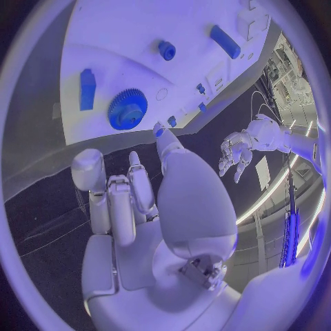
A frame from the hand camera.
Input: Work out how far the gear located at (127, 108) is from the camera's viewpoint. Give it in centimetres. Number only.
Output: 10.4
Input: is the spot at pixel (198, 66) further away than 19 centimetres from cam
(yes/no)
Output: No
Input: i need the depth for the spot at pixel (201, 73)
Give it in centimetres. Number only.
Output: 14.1
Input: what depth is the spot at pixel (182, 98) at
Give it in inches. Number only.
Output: 7.6
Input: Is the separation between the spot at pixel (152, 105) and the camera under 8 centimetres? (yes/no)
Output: No
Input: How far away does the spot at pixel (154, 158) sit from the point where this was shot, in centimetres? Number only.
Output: 95.0
